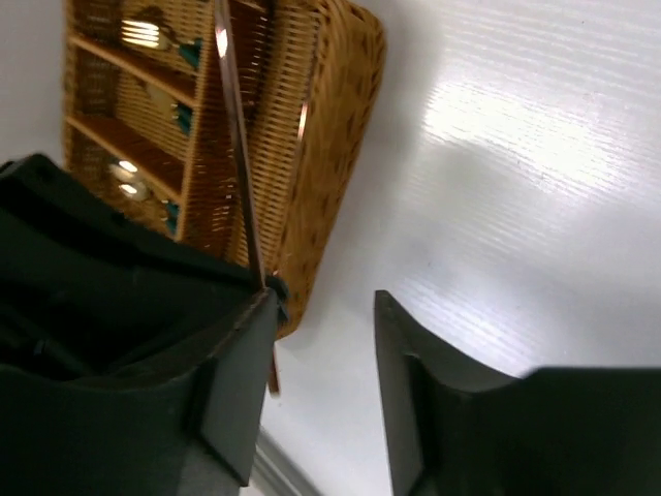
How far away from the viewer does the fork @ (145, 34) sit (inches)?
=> about 16.8 in
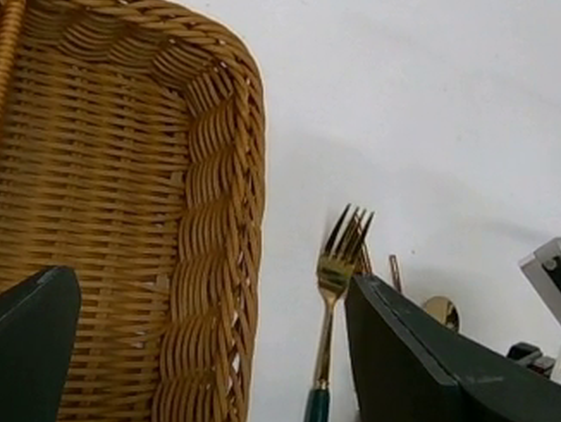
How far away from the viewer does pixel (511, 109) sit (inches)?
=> about 21.1 in
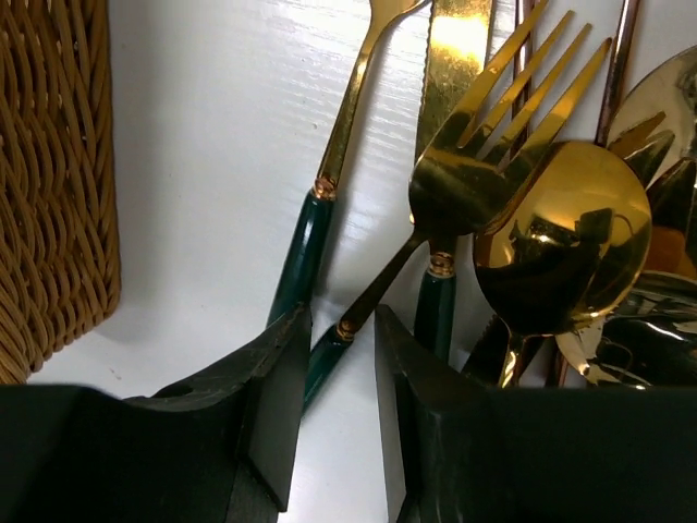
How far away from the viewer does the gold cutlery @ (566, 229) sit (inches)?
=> about 3.8 in
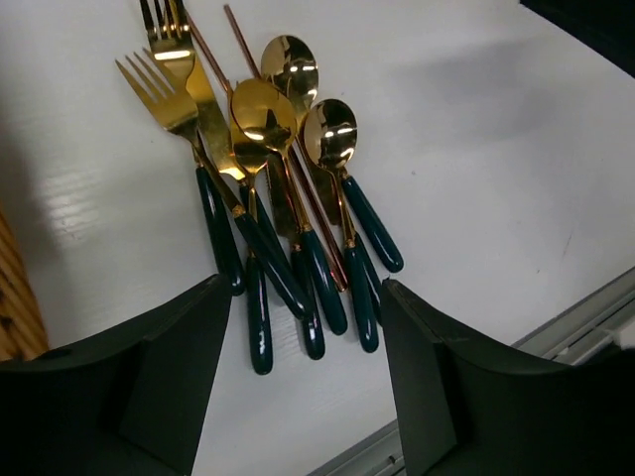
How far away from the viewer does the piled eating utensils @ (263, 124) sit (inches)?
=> about 9.6 in
